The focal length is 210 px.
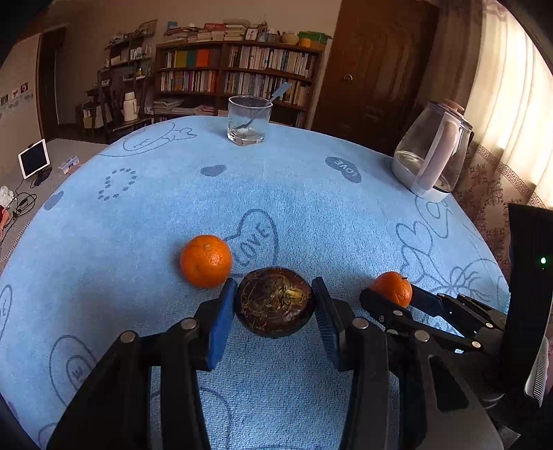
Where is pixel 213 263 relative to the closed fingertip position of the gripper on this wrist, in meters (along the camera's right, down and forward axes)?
(-0.042, -0.011, 0.009)

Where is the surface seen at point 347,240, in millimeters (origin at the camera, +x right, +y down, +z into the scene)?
(77, 13, 218)

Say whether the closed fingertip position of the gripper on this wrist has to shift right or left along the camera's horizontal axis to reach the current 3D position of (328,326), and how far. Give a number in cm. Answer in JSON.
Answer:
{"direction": "right", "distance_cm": 2.3}

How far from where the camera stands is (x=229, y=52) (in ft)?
4.43

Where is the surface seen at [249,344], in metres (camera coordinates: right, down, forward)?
(-0.017, 0.080, 0.130)

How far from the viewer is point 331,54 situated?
51.75 inches

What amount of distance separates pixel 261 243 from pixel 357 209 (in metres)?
0.14

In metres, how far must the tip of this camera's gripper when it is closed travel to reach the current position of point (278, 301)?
0.03

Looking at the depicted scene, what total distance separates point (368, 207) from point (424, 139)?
9.17 inches

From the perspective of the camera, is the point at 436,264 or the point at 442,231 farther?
the point at 442,231

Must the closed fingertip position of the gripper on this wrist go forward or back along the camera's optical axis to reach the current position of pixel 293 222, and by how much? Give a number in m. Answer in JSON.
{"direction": "forward", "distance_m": 0.091}

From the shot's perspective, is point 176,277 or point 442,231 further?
point 442,231

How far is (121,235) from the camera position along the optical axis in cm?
16.5

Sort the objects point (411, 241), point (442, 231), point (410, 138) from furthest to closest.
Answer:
1. point (410, 138)
2. point (442, 231)
3. point (411, 241)

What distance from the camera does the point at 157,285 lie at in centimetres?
14.5

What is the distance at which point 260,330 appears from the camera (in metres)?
0.10

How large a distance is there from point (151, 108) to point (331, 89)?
186.0cm

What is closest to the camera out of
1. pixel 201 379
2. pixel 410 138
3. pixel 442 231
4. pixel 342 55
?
pixel 201 379

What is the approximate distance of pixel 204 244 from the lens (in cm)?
14.1

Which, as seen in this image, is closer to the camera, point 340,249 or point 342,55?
point 340,249

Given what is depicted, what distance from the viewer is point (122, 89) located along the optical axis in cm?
125.2

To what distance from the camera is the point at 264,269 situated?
11.7 centimetres

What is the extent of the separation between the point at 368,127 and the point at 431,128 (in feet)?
5.35

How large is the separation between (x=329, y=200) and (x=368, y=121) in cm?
181.3

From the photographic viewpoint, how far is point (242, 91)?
159.0 centimetres

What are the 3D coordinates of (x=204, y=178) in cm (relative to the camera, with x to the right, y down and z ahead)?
(-8.6, -6.2, 24.7)

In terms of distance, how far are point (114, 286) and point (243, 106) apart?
0.30 metres
